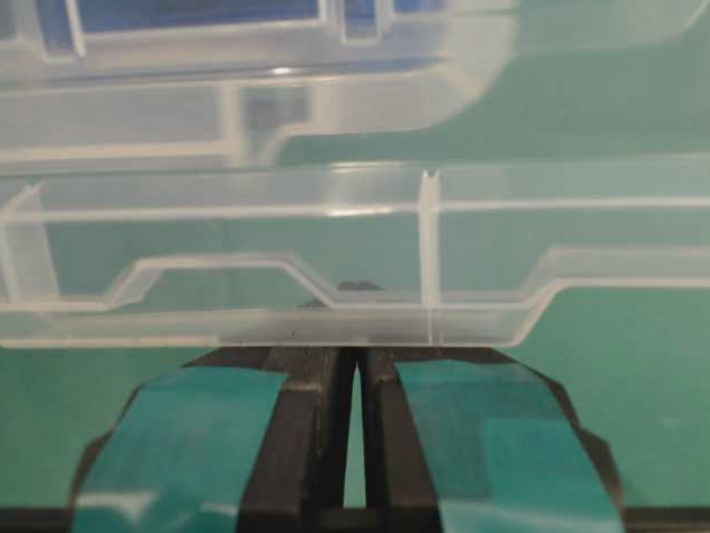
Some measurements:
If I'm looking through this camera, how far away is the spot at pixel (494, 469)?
70 mm
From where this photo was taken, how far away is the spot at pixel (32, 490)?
389 mm
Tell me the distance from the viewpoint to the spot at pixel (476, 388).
85 mm
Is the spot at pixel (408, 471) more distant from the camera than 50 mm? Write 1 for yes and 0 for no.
1
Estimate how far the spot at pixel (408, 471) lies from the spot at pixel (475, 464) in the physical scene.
7 mm
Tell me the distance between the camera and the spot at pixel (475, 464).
71 mm
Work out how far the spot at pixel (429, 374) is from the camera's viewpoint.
88 mm
